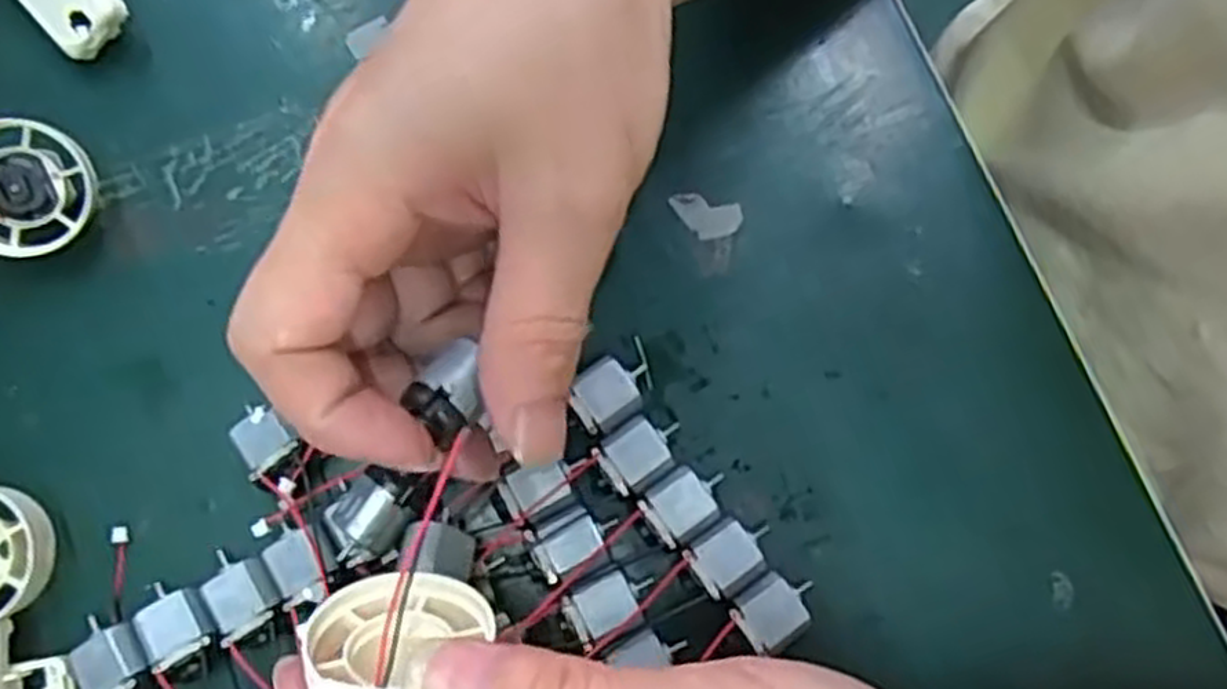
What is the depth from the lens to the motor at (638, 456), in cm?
30.6
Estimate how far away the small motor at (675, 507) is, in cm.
30.2
